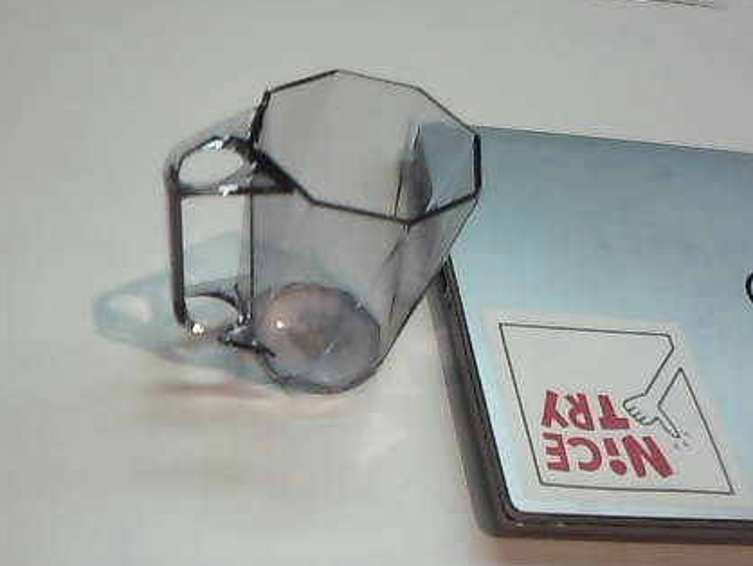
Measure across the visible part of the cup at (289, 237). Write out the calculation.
Actual span ≈ 11.7 cm
Edge pixels: (229, 345), (379, 80)
Apparent span = √((379 − 229)² + (345 − 80)²) = 305 px
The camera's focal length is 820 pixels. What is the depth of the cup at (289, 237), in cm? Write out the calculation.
Depth = focal length × actual span ÷ apparent span = 820 × 11.7 ÷ 305 = 31.5 cm
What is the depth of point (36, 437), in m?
0.296
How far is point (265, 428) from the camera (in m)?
0.315
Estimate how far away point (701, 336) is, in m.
0.357
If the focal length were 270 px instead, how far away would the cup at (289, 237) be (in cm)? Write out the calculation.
Depth = focal length × actual span ÷ apparent span = 270 × 11.7 ÷ 305 = 10.4 cm
